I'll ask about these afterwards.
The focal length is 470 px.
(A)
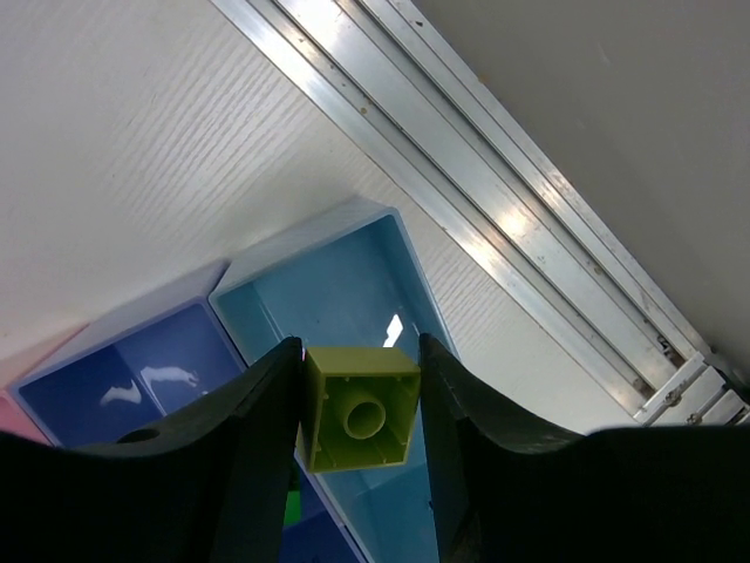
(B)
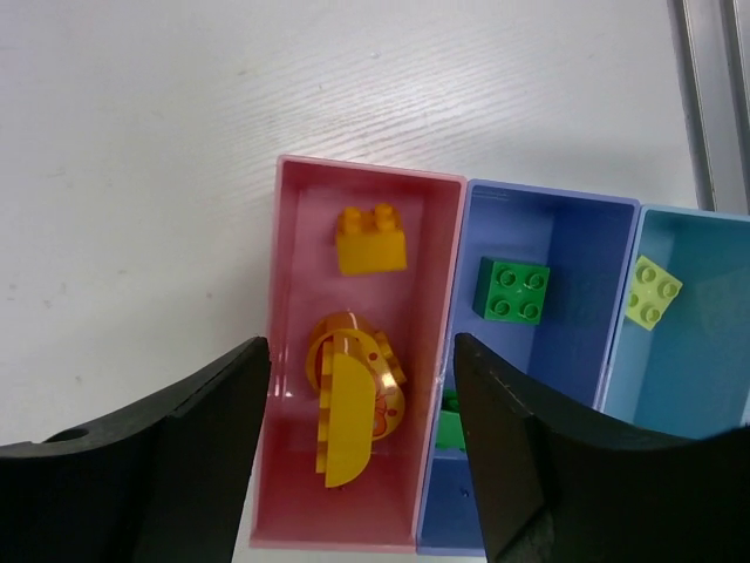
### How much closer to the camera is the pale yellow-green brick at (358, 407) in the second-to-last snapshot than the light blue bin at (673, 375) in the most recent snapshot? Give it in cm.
12.9 centimetres.

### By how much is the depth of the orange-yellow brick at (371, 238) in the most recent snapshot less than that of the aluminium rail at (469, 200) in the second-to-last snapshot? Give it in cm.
4.4 centimetres.

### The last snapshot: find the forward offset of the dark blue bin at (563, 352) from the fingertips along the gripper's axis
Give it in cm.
4.4 centimetres.

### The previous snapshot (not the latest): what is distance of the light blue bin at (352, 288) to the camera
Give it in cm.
24.0 centimetres.

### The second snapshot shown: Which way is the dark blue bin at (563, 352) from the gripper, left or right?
Right.

